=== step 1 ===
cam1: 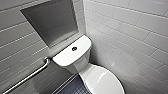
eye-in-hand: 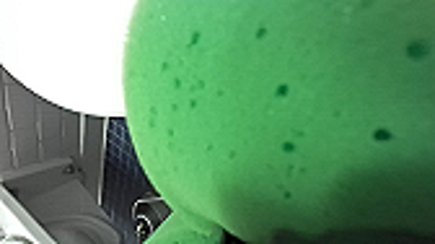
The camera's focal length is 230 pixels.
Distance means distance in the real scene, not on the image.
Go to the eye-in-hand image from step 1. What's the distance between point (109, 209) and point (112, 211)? ~2.2 centimetres
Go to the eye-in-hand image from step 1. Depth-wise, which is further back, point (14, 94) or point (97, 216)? point (97, 216)
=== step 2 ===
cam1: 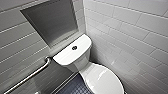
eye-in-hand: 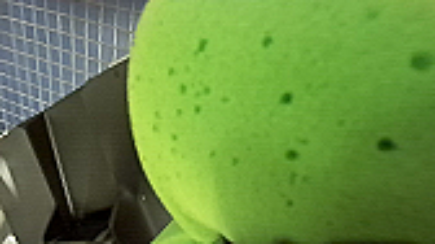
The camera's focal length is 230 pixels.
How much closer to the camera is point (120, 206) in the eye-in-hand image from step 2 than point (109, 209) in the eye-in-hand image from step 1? 89.0 centimetres
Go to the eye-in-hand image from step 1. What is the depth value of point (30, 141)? ~78.9 centimetres
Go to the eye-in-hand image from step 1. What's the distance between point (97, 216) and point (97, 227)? ~5.9 centimetres
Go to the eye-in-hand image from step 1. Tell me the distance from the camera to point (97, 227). ~82.7 centimetres
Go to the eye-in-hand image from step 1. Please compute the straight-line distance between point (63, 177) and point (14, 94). ~40.6 centimetres
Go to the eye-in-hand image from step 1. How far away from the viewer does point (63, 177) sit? ~94.2 centimetres
